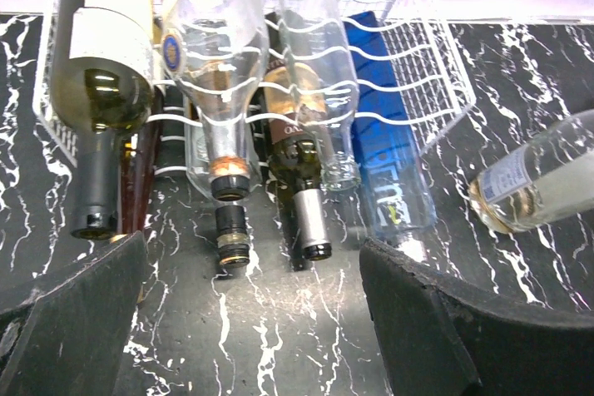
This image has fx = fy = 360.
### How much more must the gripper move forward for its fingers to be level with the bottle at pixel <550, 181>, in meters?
~0.160 m.

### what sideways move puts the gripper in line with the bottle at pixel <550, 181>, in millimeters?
Right: 298 mm.

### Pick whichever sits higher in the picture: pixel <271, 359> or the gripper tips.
The gripper tips.

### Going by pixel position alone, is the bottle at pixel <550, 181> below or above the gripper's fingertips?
Above.

